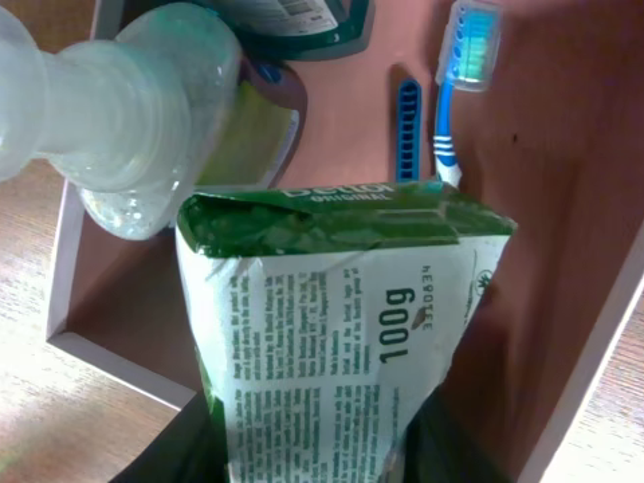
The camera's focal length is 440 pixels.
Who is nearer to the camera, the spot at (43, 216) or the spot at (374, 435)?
The spot at (374, 435).
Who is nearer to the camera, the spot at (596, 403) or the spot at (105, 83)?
The spot at (105, 83).
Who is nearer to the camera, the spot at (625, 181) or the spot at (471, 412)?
The spot at (625, 181).
